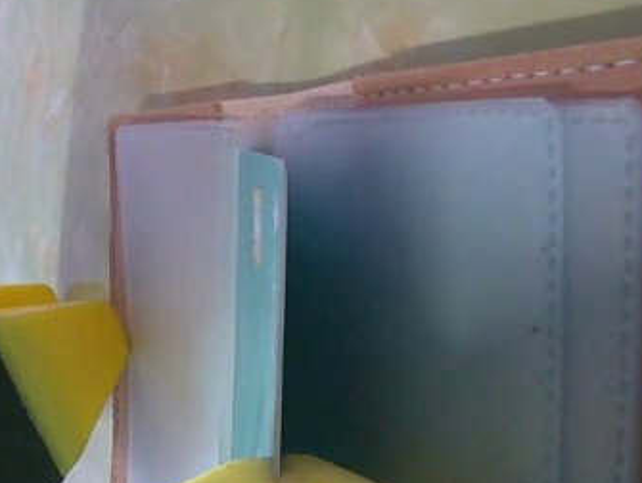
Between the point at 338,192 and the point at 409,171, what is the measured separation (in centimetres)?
1.6

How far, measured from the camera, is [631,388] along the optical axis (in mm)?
73

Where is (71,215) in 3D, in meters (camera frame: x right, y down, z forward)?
(-0.085, -0.009, 0.250)

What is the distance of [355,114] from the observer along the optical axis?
0.358 feet

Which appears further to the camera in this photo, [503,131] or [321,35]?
[321,35]

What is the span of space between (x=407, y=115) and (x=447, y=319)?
0.089 ft

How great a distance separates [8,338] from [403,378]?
8.7 centimetres

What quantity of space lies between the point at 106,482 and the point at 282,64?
142 millimetres

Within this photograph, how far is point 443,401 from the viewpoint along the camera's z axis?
0.095 meters

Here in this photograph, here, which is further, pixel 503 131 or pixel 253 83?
pixel 253 83

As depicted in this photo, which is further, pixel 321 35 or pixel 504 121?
pixel 321 35

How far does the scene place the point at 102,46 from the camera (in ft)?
0.726

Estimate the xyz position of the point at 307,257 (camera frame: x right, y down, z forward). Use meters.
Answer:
(-0.002, 0.002, 0.119)

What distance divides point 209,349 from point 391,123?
0.227 feet

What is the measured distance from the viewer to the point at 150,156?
17.8 centimetres

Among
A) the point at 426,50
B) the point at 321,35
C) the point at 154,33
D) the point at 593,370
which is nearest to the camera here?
the point at 593,370

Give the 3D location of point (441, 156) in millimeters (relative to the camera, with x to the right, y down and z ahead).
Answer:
(15, -11, 94)

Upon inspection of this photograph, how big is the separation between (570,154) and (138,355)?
0.133 metres

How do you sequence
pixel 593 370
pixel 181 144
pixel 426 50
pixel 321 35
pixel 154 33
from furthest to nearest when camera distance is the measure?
1. pixel 154 33
2. pixel 181 144
3. pixel 321 35
4. pixel 426 50
5. pixel 593 370

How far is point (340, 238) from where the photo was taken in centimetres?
11.2

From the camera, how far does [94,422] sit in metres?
0.163

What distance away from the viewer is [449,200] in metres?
0.093

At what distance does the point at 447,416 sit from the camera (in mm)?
94
